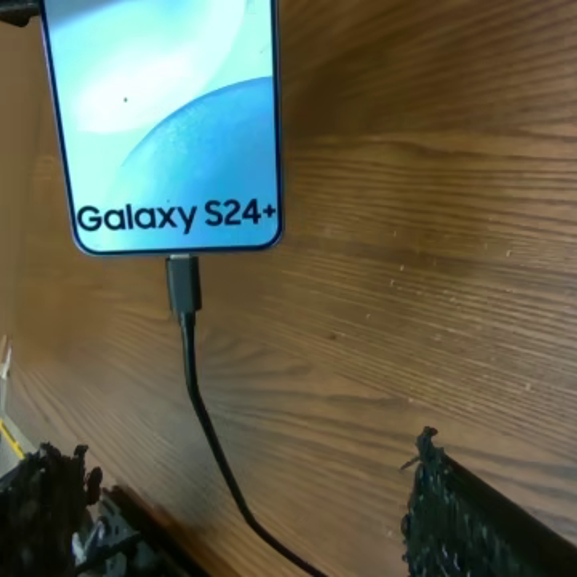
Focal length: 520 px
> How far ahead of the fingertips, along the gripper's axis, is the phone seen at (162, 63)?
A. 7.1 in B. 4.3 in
B.
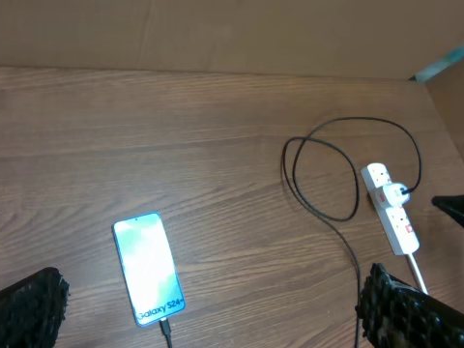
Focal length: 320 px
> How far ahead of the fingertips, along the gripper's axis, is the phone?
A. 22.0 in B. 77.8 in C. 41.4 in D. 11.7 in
D.
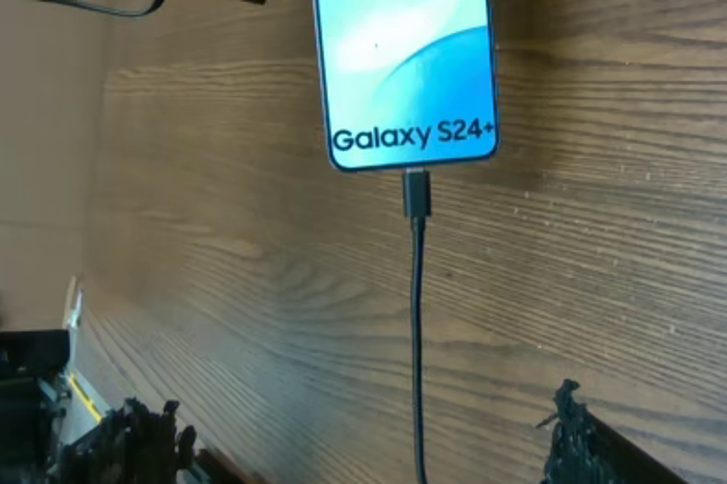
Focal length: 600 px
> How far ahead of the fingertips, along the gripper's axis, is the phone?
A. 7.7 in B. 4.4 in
A.
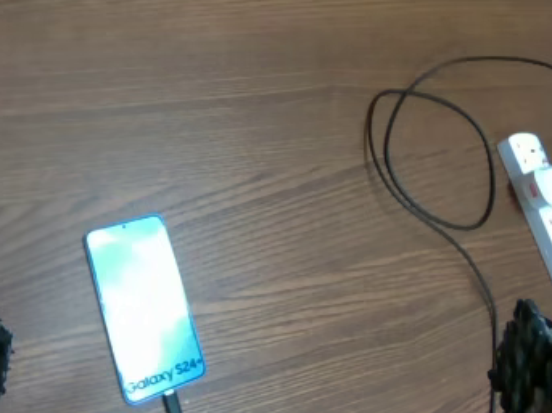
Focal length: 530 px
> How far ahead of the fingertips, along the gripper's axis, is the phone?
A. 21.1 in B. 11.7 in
B.
